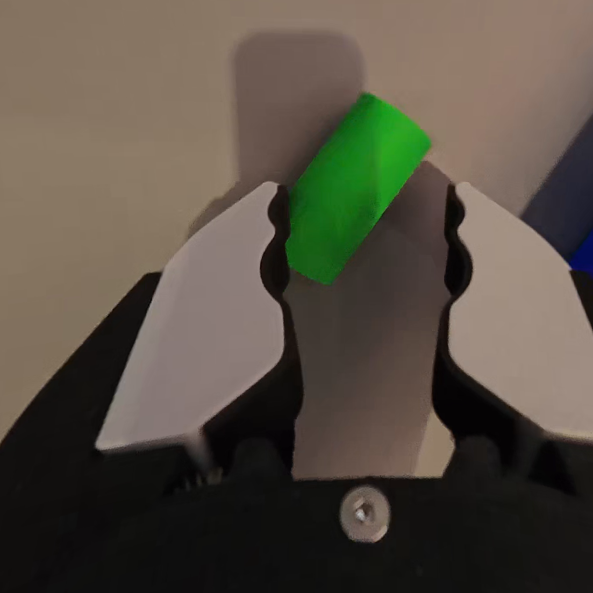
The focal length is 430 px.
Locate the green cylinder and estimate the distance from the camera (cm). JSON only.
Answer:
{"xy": [356, 187], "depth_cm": 13.4}

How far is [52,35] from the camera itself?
15.7cm

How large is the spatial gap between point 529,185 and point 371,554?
150mm

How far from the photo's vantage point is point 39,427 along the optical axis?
75 millimetres

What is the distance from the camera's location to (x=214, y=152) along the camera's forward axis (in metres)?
0.16

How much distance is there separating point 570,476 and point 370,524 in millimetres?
27

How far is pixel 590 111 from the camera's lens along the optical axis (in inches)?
5.65

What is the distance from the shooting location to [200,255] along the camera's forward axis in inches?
4.04

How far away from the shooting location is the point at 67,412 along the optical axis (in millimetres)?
77

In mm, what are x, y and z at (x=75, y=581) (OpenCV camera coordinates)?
(-22, 28, 56)

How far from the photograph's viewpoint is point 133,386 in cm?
7.9

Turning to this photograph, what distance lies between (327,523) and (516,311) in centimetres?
5.0

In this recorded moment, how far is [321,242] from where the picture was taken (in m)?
0.14

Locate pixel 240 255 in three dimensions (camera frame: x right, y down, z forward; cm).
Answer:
(-1.2, -1.1, 10.1)
